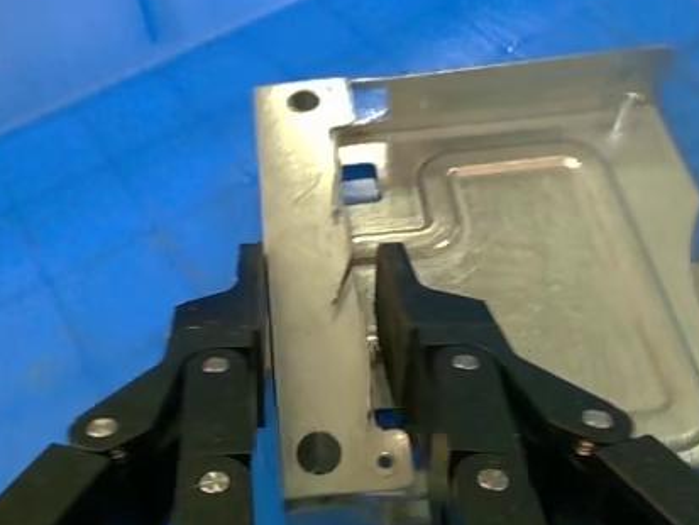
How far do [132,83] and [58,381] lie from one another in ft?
0.45

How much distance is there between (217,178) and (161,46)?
7.6 centimetres

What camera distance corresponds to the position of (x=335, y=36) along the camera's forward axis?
1.013ft

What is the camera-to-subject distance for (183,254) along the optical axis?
24.2 centimetres

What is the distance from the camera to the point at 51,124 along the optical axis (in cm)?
28.3

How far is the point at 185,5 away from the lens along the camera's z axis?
291 millimetres

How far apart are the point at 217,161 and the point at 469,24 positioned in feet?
0.40

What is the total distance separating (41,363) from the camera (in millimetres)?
218

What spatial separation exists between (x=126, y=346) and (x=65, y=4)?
133mm

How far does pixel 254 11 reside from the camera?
314mm

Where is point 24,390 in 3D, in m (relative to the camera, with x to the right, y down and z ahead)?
(-0.098, 0.038, 0.212)

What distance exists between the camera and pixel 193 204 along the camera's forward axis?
0.26 m

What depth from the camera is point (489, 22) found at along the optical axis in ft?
1.02

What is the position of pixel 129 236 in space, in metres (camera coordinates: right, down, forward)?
(-0.076, -0.009, 0.247)

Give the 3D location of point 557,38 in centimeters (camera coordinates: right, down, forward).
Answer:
(8.2, -9.0, 30.3)

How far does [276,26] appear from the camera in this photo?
0.31m
